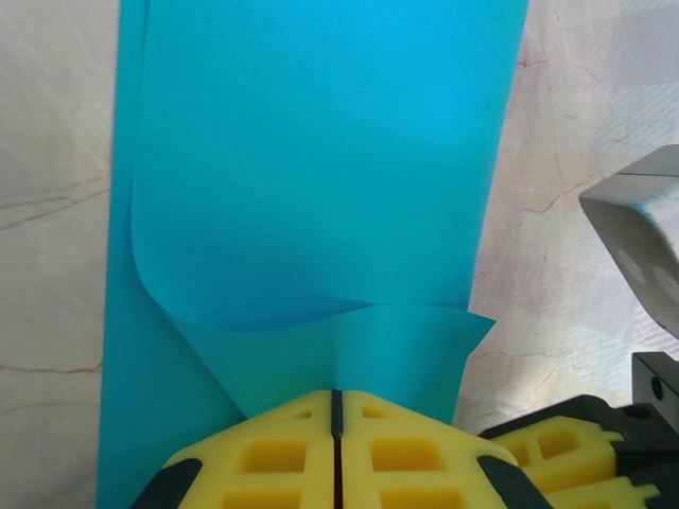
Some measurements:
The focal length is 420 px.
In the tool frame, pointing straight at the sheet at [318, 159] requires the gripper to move up.
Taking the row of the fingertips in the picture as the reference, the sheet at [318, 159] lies above it.
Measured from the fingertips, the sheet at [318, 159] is 2.2 in away.
